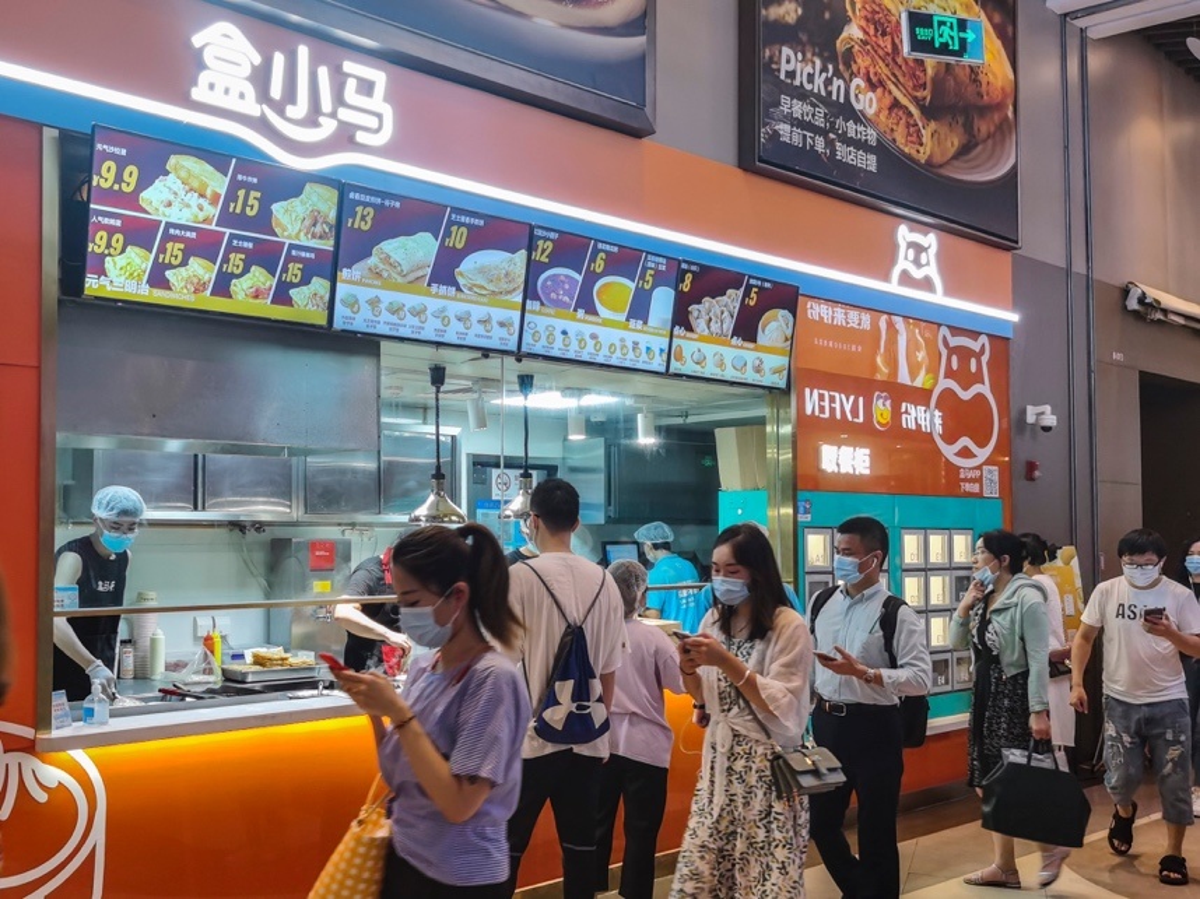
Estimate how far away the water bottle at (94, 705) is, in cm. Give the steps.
Endpoints: (96, 680), (95, 725)
Real size ~ 15.7 cm
Size in the image = sqrt((96 - 95)**2 + (725 - 680)**2) = 45 px
Focal length ~ 1130 px
Distance = focal length * real size / size in the image = 1130 * 15.7 / 45 = 394.2 cm
